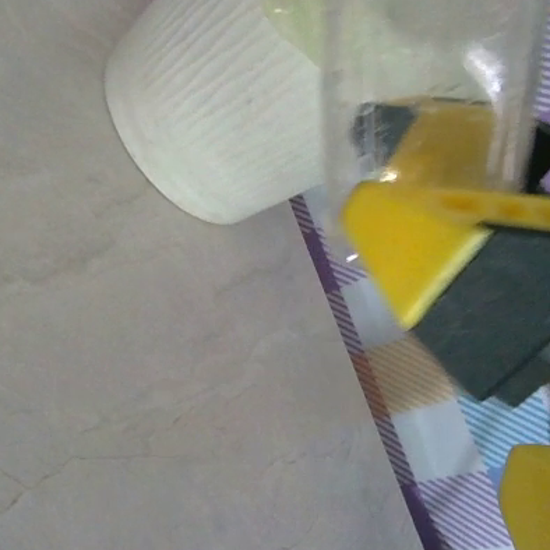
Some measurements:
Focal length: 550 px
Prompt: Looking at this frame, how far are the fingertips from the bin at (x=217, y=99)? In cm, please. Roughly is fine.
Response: 37

